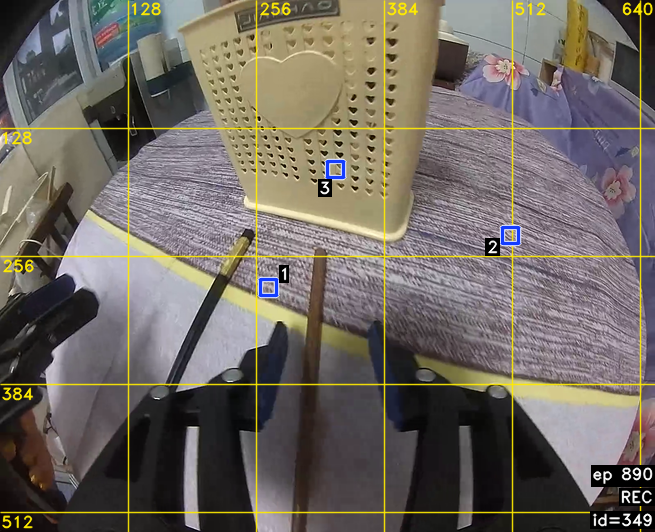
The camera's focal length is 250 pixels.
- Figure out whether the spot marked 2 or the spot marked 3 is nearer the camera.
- the spot marked 3
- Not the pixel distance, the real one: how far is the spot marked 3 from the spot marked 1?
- around 0.082 m
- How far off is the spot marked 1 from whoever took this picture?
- around 0.154 m
